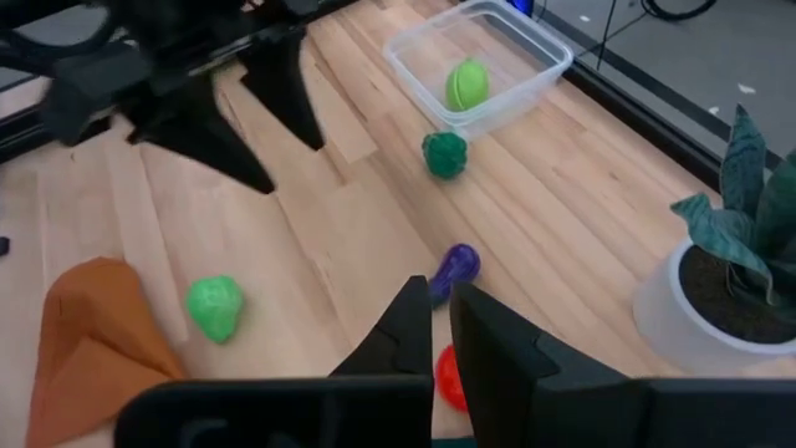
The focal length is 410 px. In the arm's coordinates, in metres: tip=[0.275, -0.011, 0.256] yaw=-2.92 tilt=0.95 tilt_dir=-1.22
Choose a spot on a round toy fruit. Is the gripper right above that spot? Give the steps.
Round toy fruit: pixel (468, 79)
Spot straight below the gripper: (464, 427)
Gap right in the image ≈ 0.039 m
Gap up in the image ≈ 0.361 m
Image right, in the arm's axes = (cos(yaw), sin(yaw)) = (cos(-2.92), sin(-2.92)) = (-0.976, -0.220)
Image up, in the arm's axes = (-sin(yaw), cos(yaw)) = (0.220, -0.976)
Move = gap right · image right + gap up · image up = 0.039 · (-0.976, -0.220) + 0.361 · (0.220, -0.976) = (0.041, -0.361) m
Target = tip + move = (0.275, -0.011) + (0.041, -0.361) = (0.316, -0.372) m
Length of the move = √(0.041² + (-0.361)²) = 0.363 m
Lined up (within 0.02 m)? 0.363 ≥ 0.02, so no
